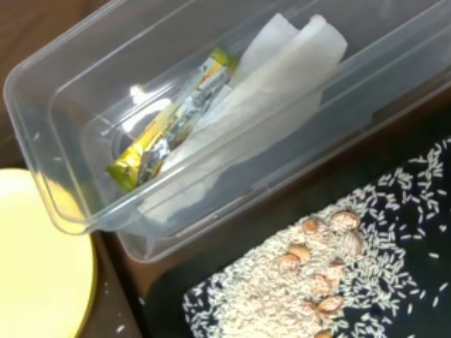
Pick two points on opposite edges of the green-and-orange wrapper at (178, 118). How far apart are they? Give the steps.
Real size ≈ 13.5 cm
Edge pixels: (119, 186), (233, 58)
Size in pixels = √((233 − 119)² + (186 − 58)²) = 171 px
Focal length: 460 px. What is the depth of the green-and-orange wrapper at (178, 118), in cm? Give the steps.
Depth = focal length × real size ÷ size in pixels = 460 × 13.5 ÷ 171 = 36.3 cm
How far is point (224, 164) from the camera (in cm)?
30.0
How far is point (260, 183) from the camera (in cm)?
34.4
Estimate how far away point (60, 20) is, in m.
0.437
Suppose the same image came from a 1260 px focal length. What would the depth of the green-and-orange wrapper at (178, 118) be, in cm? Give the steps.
Depth = focal length × real size ÷ size in pixels = 1260 × 13.5 ÷ 171 = 99.5 cm
